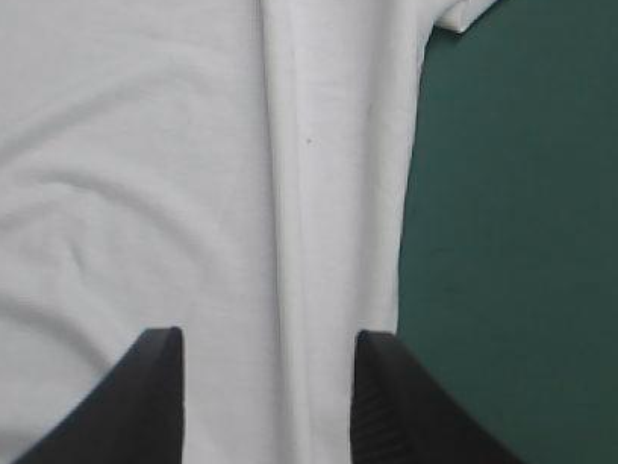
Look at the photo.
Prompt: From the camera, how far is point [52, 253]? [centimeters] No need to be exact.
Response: Roughly 42 cm.

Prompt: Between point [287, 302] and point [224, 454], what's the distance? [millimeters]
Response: Somewhere around 81 mm.

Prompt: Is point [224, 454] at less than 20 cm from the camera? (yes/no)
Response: no

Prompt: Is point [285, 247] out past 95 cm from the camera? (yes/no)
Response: no

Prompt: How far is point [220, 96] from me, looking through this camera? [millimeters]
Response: The camera is 441 mm from point [220, 96].

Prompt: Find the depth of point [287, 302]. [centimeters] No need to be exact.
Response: Around 40 cm.

